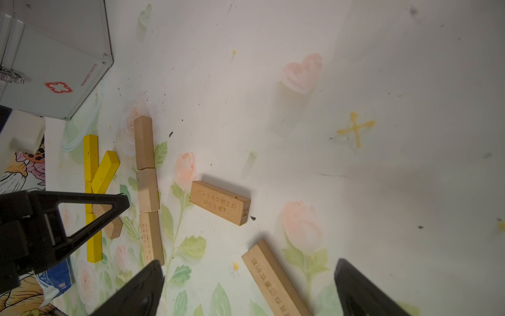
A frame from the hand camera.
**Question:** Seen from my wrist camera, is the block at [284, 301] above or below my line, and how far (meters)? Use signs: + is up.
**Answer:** -0.081

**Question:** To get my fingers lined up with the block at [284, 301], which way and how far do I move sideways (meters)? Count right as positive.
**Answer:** 0.032

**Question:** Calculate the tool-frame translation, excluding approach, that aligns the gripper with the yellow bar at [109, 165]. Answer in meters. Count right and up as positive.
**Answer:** [-0.252, -0.055]

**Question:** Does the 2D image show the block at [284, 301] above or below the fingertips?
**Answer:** below

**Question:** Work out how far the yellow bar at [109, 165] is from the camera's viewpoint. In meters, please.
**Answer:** 0.319

